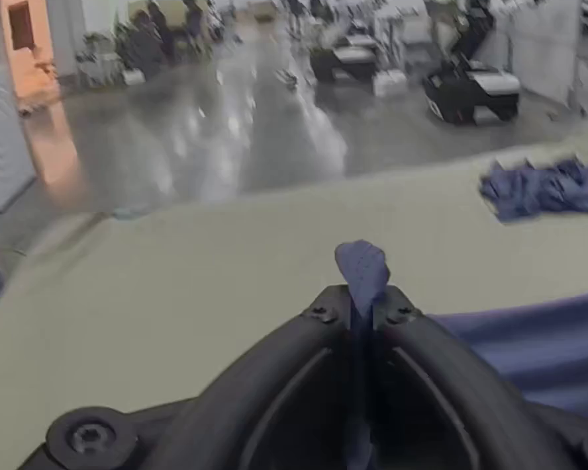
### What's the z-distance of the point at [320, 199] from the camera? Tell me briefly.
0.97 m from the camera.

### If you measured from the camera, would the point at [283, 77] or the point at [211, 114] be closer? Answer in a sentence.
The point at [211, 114] is nearer.

### If I'm looking through this camera, how far away is the point at [250, 240]? Answer in a sentence.
That's 0.86 m.

